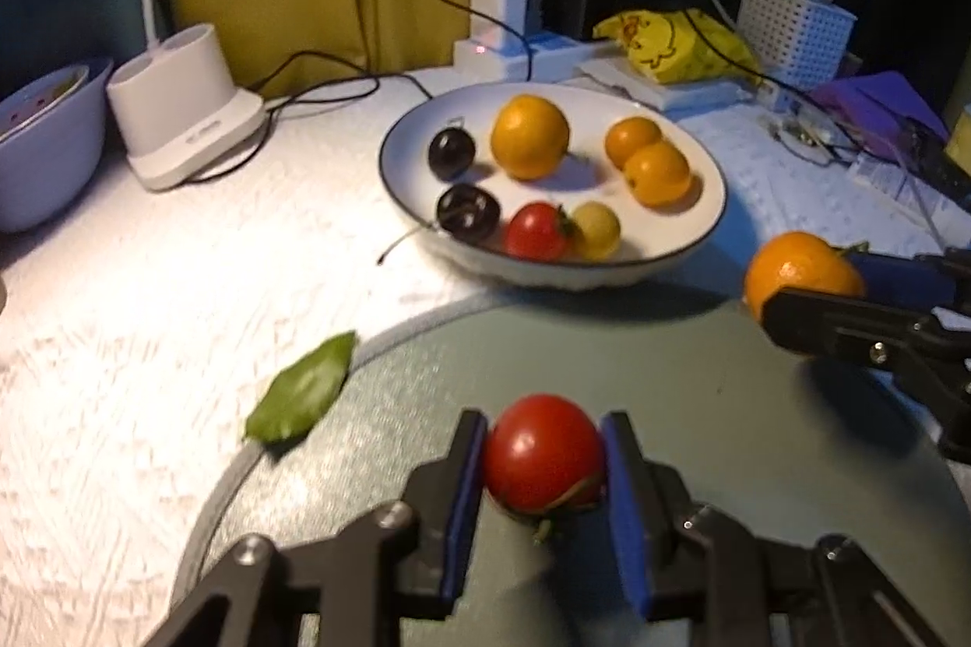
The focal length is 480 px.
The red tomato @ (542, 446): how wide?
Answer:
Roughly 1.1 inches.
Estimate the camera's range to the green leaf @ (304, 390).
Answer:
Somewhere near 6.1 inches.
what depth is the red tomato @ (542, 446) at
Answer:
Around 4.0 inches.
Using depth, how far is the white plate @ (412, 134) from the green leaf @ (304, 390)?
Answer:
Roughly 6.0 inches in a straight line.
